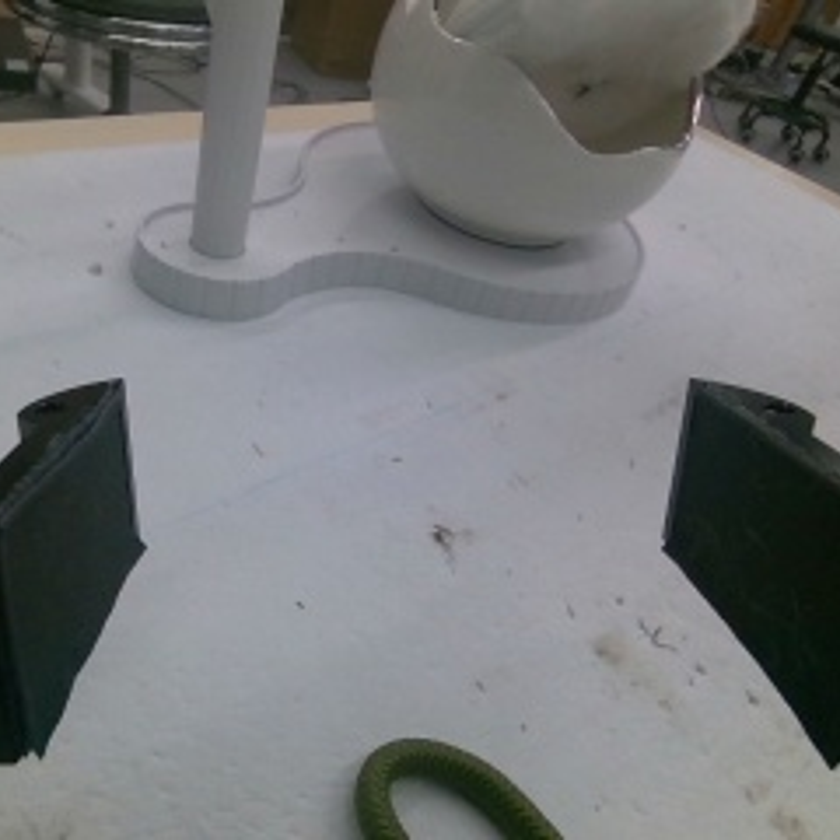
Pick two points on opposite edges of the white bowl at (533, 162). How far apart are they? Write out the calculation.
Actual size ≈ 12.2 cm
Edge pixels: (372, 93), (663, 182)
Size in the image = √((663 - 372)² + (182 - 93)²) = 304 px
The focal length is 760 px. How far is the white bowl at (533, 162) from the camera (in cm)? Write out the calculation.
Distance from the camera = focal length × actual size / size in the image = 760 × 12.2 / 304 = 30.5 cm
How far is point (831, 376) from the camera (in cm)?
33.8
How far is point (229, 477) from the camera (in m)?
0.212
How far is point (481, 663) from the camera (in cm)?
18.4
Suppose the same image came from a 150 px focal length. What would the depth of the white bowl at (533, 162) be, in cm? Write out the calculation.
Distance from the camera = focal length × actual size / size in the image = 150 × 12.2 / 304 = 6.0 cm
